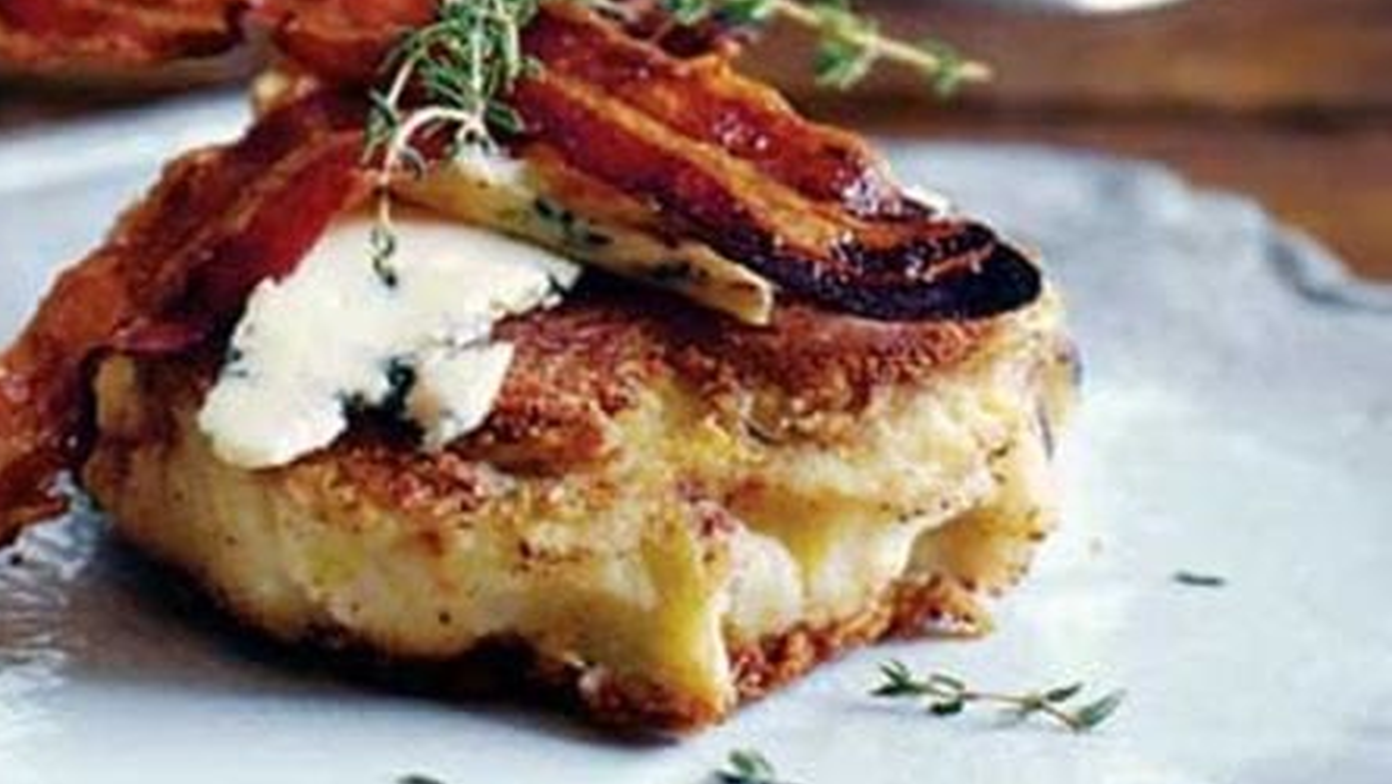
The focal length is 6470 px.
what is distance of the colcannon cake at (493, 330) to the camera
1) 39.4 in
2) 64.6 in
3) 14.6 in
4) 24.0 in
4) 24.0 in
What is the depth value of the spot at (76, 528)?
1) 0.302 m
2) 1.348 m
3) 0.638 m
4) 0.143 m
3) 0.638 m
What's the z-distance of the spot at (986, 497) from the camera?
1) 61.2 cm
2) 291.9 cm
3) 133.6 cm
1) 61.2 cm
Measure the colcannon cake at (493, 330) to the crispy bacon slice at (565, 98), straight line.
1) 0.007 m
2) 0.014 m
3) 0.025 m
3) 0.025 m
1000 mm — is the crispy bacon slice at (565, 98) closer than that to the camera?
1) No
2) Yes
2) Yes
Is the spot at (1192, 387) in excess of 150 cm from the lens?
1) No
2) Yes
1) No
